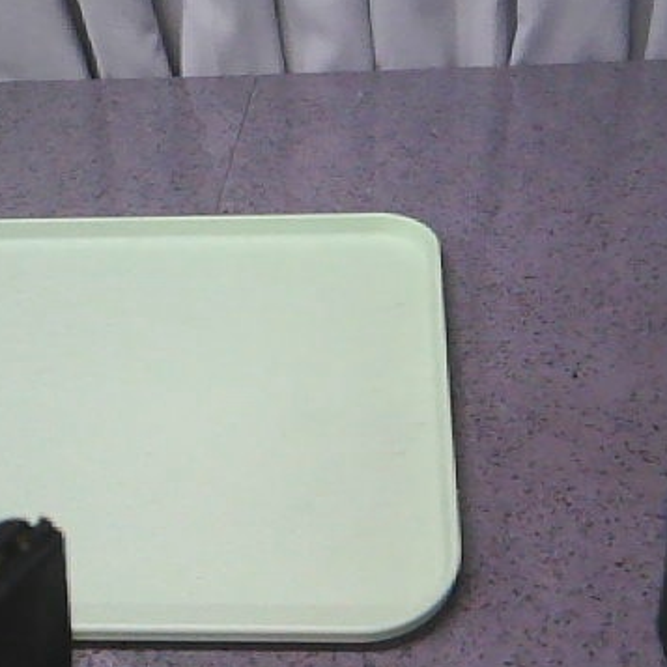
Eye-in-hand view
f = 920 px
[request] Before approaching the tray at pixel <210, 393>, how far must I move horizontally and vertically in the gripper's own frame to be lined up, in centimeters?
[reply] Move the gripper 6.2 cm to the left and 10.0 cm down.
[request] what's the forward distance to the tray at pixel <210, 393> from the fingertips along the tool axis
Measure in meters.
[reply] 0.273 m along the approach axis.
